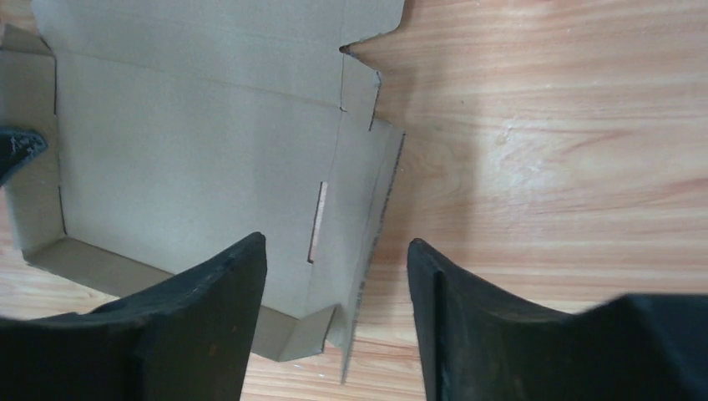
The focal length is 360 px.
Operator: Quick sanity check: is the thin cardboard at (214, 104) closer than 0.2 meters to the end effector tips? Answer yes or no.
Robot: Yes
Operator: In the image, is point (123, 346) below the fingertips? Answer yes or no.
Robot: Yes
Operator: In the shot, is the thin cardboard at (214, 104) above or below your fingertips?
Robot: Above
